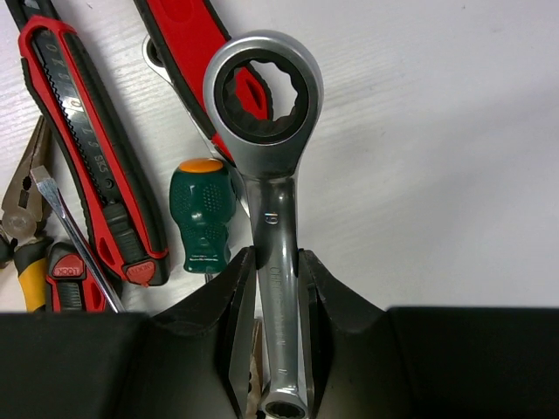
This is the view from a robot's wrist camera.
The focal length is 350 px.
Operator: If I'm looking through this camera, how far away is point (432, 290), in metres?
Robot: 0.214 metres
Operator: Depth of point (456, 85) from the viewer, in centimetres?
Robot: 18.4 centimetres
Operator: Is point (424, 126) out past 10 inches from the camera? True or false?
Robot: false
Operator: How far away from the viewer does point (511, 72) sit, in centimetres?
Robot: 18.3 centimetres
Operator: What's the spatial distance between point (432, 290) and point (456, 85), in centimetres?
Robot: 12.2 centimetres
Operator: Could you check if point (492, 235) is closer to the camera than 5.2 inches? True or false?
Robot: false
